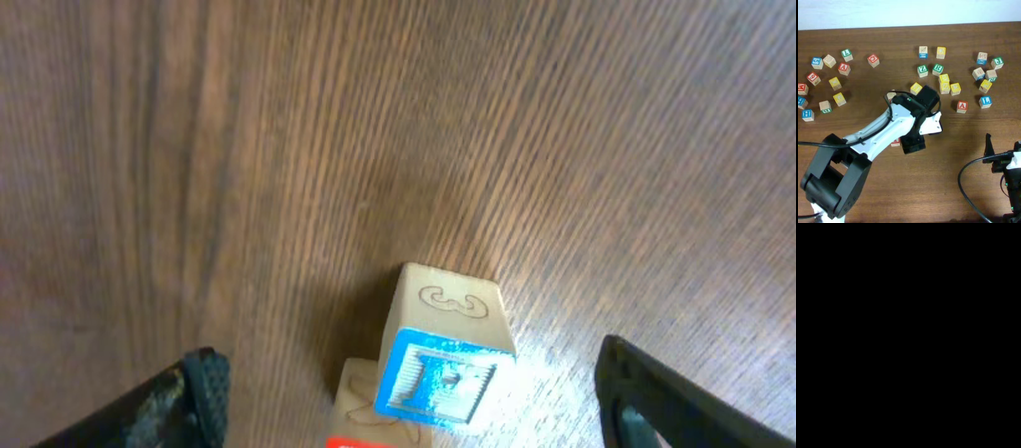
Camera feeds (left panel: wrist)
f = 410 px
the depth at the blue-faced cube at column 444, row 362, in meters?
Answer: 0.096m
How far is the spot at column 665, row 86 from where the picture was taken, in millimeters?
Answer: 94mm
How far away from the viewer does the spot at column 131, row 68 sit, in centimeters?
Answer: 10.2cm
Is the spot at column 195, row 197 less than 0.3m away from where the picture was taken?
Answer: yep
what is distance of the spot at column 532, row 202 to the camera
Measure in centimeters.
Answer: 10.9cm
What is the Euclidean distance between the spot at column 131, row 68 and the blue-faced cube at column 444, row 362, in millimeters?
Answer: 107mm
